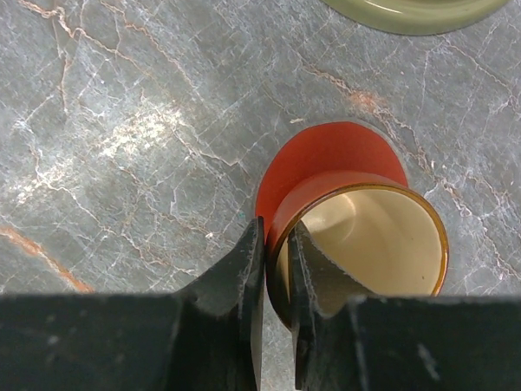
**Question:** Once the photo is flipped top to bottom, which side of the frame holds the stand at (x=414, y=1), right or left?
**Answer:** right

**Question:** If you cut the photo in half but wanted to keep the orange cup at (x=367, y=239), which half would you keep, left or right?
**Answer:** right

